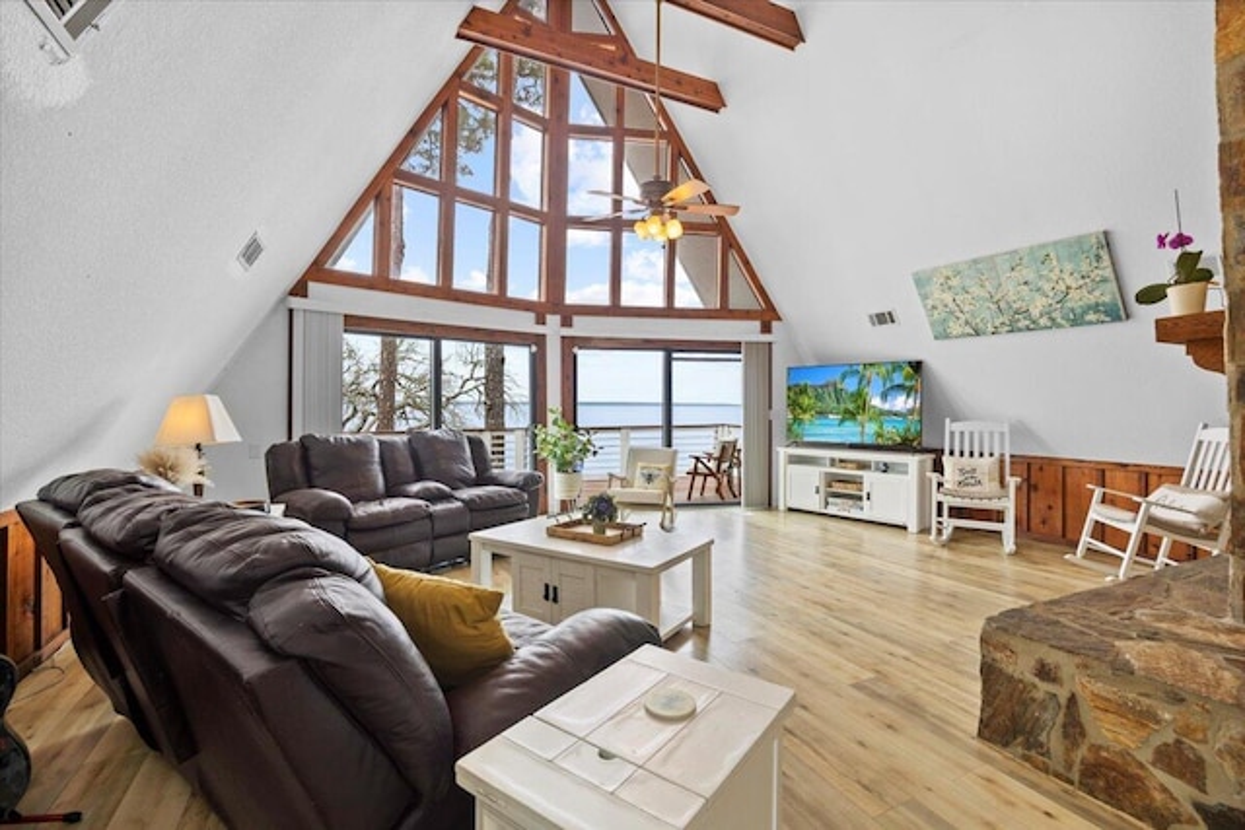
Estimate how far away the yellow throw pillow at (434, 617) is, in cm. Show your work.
Endpoints: (373, 563), (455, 685)
True size ≈ 34.4 cm
Size in the image = √((455 - 373)² + (685 - 563)²) = 147 px
Focal length ≈ 570 px
Distance from the camera = focal length · true size / size in the image = 570 · 34.4 / 147 = 133.4 cm
